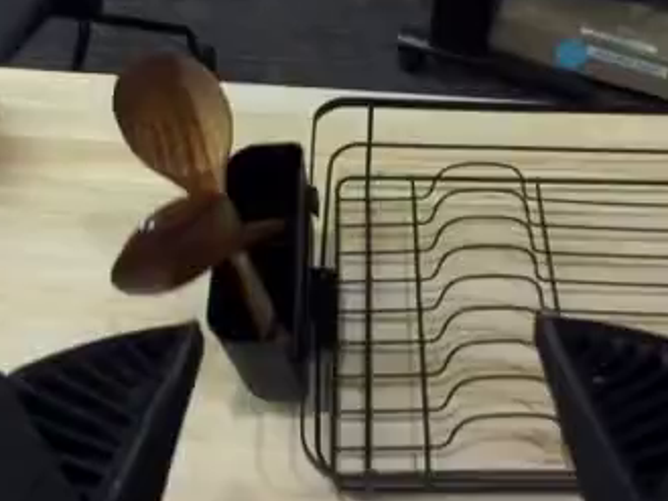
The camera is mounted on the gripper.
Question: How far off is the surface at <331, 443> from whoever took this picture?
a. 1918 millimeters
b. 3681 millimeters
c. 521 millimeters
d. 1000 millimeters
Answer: c.

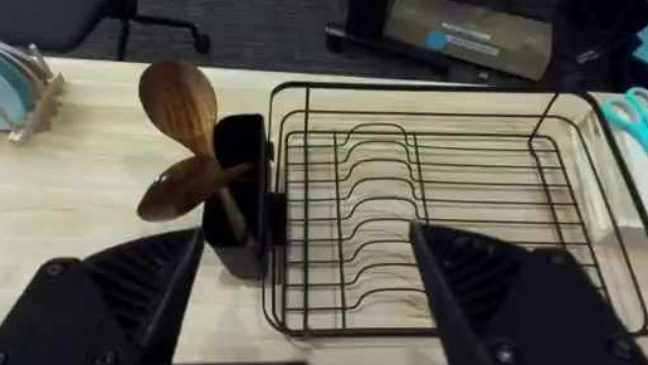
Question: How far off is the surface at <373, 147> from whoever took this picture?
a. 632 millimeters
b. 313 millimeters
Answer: a.

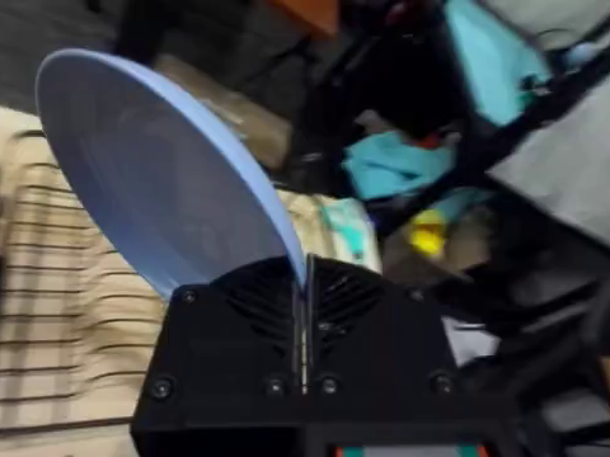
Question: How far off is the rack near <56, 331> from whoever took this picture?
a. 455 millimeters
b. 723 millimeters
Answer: a.

